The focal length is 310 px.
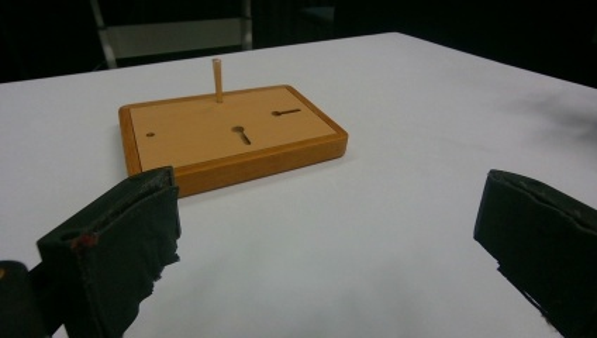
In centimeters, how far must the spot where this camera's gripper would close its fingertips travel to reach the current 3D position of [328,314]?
7.9

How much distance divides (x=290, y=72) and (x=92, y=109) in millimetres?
249

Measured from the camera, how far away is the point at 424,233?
20.6 centimetres

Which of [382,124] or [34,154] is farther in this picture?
[382,124]

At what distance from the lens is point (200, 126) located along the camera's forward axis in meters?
0.26

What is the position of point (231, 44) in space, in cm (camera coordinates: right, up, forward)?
(-41.4, 77.0, 187.8)

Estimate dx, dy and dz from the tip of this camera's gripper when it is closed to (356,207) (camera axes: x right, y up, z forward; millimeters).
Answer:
(33, -20, 108)

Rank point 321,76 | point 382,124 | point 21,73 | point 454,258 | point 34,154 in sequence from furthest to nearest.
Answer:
point 21,73 → point 321,76 → point 382,124 → point 34,154 → point 454,258

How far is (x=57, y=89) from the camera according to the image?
13.46 inches

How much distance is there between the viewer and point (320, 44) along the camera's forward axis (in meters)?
0.57

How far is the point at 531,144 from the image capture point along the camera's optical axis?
318 mm

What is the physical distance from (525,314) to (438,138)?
0.19 meters

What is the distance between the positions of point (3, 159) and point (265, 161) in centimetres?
20.3

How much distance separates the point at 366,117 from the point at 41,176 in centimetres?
29.6

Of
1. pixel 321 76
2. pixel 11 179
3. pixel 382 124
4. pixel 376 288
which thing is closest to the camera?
pixel 376 288

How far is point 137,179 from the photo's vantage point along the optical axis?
0.241 feet

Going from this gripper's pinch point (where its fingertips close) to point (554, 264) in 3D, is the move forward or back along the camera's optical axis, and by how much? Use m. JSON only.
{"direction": "back", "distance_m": 0.047}

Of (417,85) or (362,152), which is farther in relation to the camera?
(417,85)

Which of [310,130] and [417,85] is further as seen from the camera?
[417,85]

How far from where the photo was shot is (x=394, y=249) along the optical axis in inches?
7.57

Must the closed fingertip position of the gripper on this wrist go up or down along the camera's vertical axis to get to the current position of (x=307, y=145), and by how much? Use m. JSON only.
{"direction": "up", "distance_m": 0.026}

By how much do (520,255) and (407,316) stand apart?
3.96 inches

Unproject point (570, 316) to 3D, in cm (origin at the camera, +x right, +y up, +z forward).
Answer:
(5.7, -3.1, 6.4)

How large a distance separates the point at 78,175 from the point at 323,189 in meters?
0.18

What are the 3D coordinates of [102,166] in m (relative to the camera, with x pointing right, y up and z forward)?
(-0.154, 0.002, 0.237)

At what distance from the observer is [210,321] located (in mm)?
148

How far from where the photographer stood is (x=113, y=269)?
6.0cm
